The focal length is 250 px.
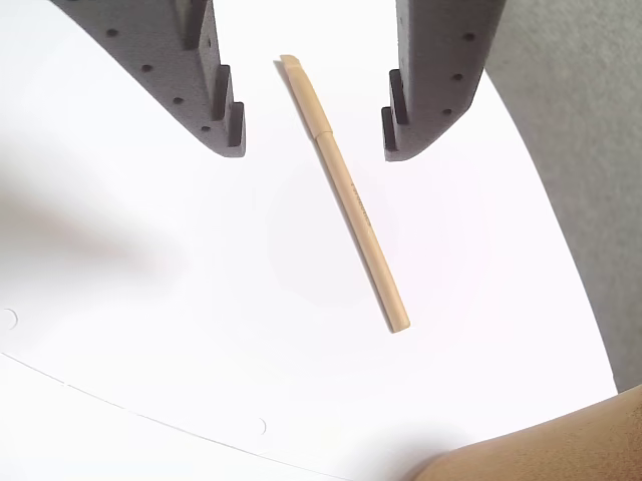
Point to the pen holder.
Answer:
(547,450)

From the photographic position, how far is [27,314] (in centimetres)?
16.1

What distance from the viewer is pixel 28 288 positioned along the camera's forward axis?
164 millimetres
